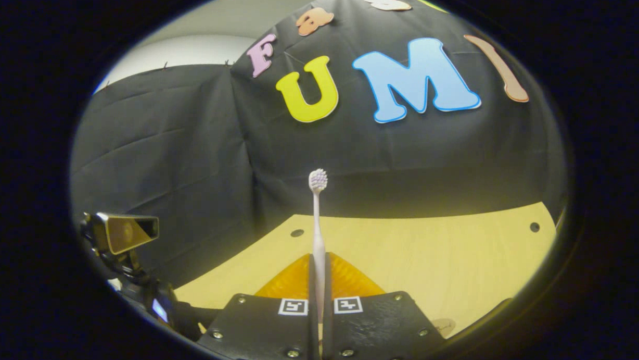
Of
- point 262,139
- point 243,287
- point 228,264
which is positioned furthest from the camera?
point 262,139

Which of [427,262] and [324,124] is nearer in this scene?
[427,262]

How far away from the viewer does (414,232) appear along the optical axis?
432 mm

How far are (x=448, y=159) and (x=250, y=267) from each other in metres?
0.744

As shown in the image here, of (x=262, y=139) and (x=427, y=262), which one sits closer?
(x=427, y=262)

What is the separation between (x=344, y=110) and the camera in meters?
0.559

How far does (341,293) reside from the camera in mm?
76

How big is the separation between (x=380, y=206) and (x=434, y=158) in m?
0.295

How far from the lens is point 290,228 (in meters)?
0.701

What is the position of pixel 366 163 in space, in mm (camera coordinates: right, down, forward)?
(169, -69, 586)

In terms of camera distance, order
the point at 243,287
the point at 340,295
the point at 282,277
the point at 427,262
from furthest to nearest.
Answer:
the point at 243,287 > the point at 427,262 > the point at 282,277 > the point at 340,295

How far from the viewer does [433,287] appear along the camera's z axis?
207mm

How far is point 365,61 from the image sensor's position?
0.422m

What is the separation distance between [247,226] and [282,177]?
44.2 cm

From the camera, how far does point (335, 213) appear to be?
2.488 feet

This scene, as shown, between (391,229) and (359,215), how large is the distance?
7.89 inches

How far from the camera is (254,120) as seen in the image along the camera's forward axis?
84.8 centimetres

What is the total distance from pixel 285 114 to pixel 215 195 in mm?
636

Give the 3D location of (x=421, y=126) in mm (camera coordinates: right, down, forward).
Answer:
(306, -184, 412)

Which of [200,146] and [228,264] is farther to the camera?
[200,146]

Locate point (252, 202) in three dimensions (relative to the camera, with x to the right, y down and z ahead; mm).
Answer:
(-428, 159, 991)

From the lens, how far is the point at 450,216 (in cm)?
42.6

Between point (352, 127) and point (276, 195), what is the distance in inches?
23.97
